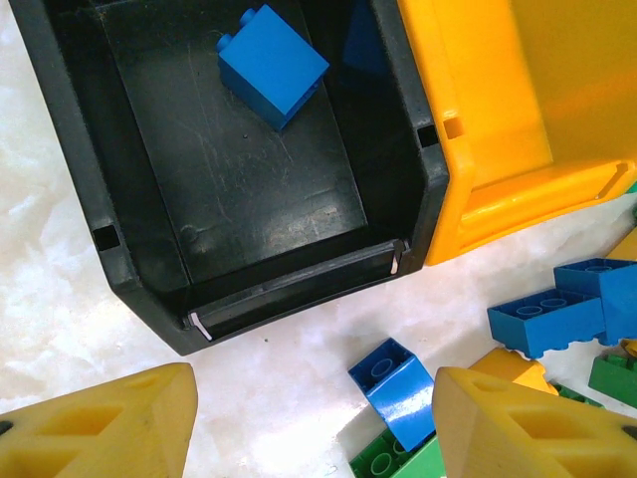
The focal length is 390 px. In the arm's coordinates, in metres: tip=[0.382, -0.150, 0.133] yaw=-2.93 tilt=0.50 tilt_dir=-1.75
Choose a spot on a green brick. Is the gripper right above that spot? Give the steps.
Green brick: at (383, 458)
Going straight down, the gripper lands at: (276, 319)
Gap right in the picture ≈ 0.061 m
Gap up in the picture ≈ -0.083 m
Picture right, in the arm's axes = (cos(yaw), sin(yaw)) = (cos(-2.93), sin(-2.93)) = (-0.978, -0.210)
Picture up, in the arm's axes = (-sin(yaw), cos(yaw)) = (0.210, -0.978)
Move = gap right * picture right + gap up * picture up = 0.061 * (-0.978, -0.210) + (-0.083) * (0.210, -0.978) = (-0.077, 0.068) m
New position = tip + move = (0.382, -0.150) + (-0.077, 0.068) = (0.305, -0.082) m
Length of the move = sqrt((-0.077)^2 + 0.068^2) = 0.103 m
Lined up (within 0.02 m)? 0.103 >= 0.02, so no
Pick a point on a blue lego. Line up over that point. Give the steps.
Blue lego: at (269, 65)
Going straight down, the gripper lands at: (276, 319)
Gap right in the picture ≈ -0.004 m
Gap up in the picture ≈ 0.112 m
Picture right, in the arm's axes = (cos(yaw), sin(yaw)) = (cos(-2.93), sin(-2.93)) = (-0.978, -0.210)
Picture up, in the arm's axes = (-sin(yaw), cos(yaw)) = (0.210, -0.978)
Move = gap right * picture right + gap up * picture up = -0.004 * (-0.978, -0.210) + 0.112 * (0.210, -0.978) = (0.027, -0.109) m
New position = tip + move = (0.382, -0.150) + (0.027, -0.109) = (0.409, -0.259) m
Length of the move = sqrt(0.027^2 + (-0.109)^2) = 0.112 m
Lined up to begin with (within 0.02 m)? 0.112 >= 0.02, so no
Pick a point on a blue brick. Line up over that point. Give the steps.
Blue brick: at (540, 323)
Going straight down, the gripper lands at: (276, 319)
Gap right in the picture ≈ 0.139 m
Gap up in the picture ≈ -0.007 m
Picture right, in the arm's axes = (cos(yaw), sin(yaw)) = (cos(-2.93), sin(-2.93)) = (-0.978, -0.210)
Picture up, in the arm's axes = (-sin(yaw), cos(yaw)) = (0.210, -0.978)
Move = gap right * picture right + gap up * picture up = 0.139 * (-0.978, -0.210) + (-0.007) * (0.210, -0.978) = (-0.137, -0.022) m
New position = tip + move = (0.382, -0.150) + (-0.137, -0.022) = (0.245, -0.172) m
Length of the move = sqrt((-0.137)^2 + (-0.022)^2) = 0.139 m
Lined up to begin with (within 0.02 m)? 0.139 >= 0.02, so no
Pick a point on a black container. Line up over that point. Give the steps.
Black container: at (231, 224)
Going straight down, the gripper lands at: (276, 319)
Gap right in the picture ≈ -0.020 m
Gap up in the picture ≈ 0.044 m
Picture right, in the arm's axes = (cos(yaw), sin(yaw)) = (cos(-2.93), sin(-2.93)) = (-0.978, -0.210)
Picture up, in the arm's axes = (-sin(yaw), cos(yaw)) = (0.210, -0.978)
Move = gap right * picture right + gap up * picture up = -0.020 * (-0.978, -0.210) + 0.044 * (0.210, -0.978) = (0.029, -0.039) m
New position = tip + move = (0.382, -0.150) + (0.029, -0.039) = (0.411, -0.189) m
Length of the move = sqrt(0.029^2 + (-0.039)^2) = 0.049 m
Lined up to begin with (within 0.02 m)? 0.049 >= 0.02, so no
